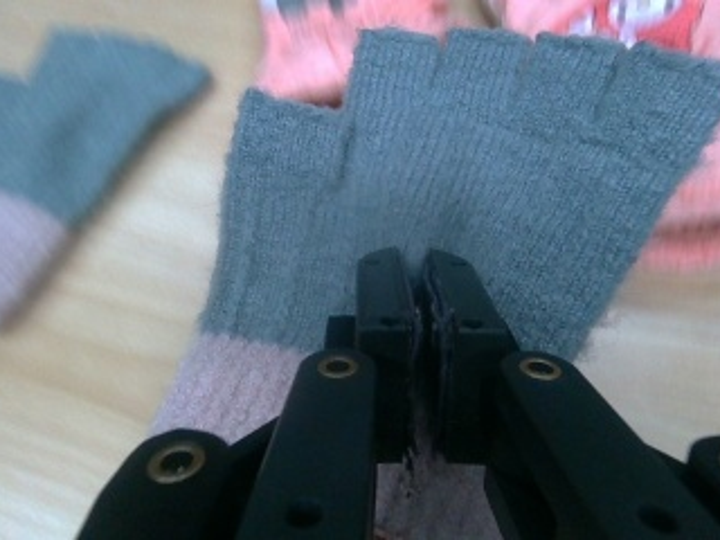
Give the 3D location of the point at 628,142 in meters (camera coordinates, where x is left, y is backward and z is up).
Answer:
(-0.056, -0.101, 0.026)

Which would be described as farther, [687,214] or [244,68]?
[244,68]

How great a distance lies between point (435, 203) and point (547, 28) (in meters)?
0.15

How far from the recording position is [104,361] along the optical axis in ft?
0.60

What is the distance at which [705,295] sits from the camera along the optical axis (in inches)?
7.46

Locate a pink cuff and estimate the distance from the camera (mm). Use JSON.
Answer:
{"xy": [239, 383], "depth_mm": 131}

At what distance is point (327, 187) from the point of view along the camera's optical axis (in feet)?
0.38

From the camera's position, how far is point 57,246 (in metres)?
0.21

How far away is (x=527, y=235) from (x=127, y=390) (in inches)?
5.93

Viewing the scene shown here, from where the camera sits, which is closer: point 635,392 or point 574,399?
point 574,399

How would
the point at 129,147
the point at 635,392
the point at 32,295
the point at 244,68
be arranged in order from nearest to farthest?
the point at 635,392 < the point at 32,295 < the point at 129,147 < the point at 244,68

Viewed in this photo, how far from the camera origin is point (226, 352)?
0.452 feet

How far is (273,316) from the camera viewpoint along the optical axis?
0.13 meters

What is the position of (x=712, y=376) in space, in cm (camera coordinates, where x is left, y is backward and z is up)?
(-12.8, -17.7, -3.9)

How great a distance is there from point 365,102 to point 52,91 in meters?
0.21

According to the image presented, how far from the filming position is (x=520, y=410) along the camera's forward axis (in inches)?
2.46

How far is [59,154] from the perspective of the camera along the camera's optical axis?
21.6 cm

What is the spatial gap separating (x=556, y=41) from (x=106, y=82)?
0.23 meters
